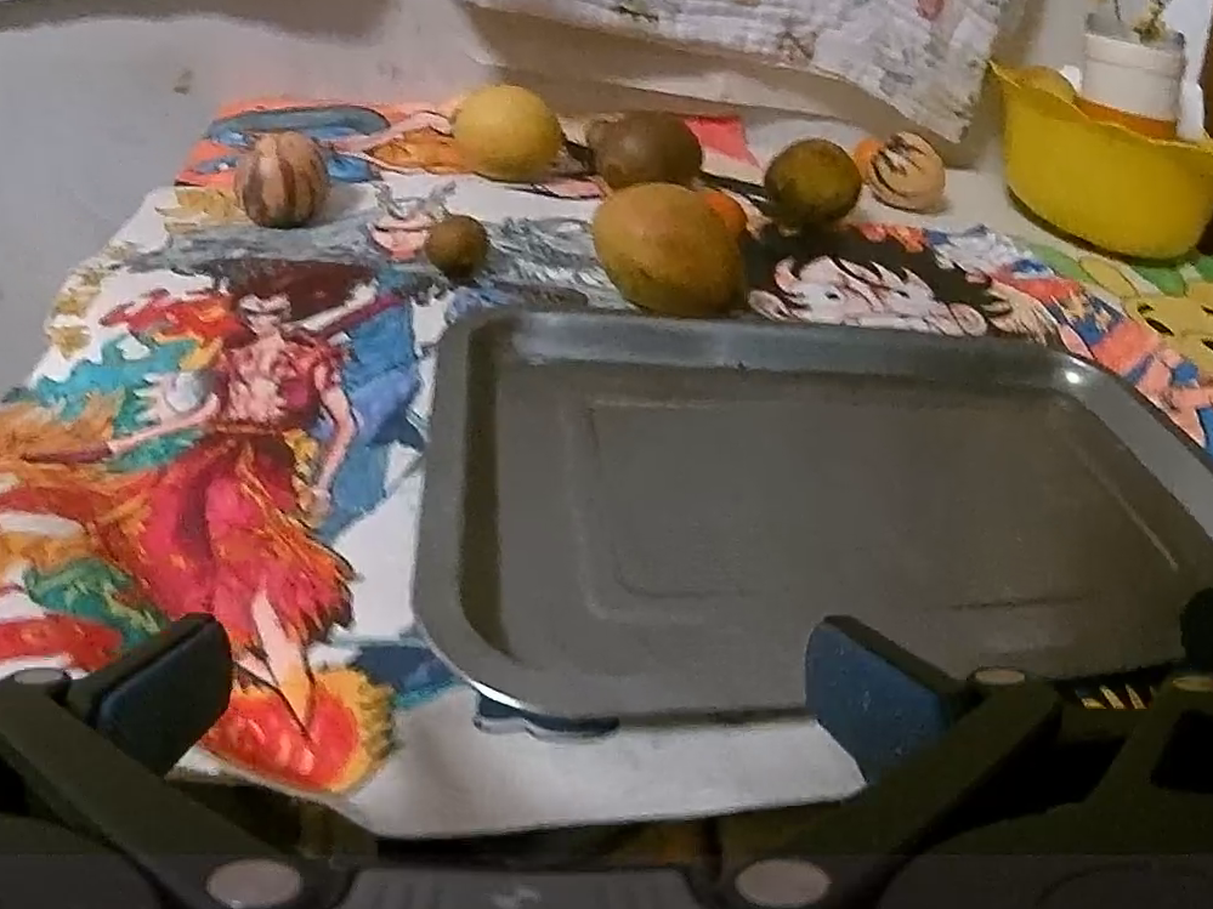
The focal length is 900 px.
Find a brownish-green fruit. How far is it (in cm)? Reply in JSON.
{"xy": [662, 244], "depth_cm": 36.4}
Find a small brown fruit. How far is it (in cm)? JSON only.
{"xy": [283, 168], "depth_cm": 41.6}
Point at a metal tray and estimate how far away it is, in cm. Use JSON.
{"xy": [647, 503], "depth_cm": 27.2}
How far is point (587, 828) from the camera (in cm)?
18.0
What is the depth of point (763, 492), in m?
0.283
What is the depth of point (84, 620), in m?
0.195
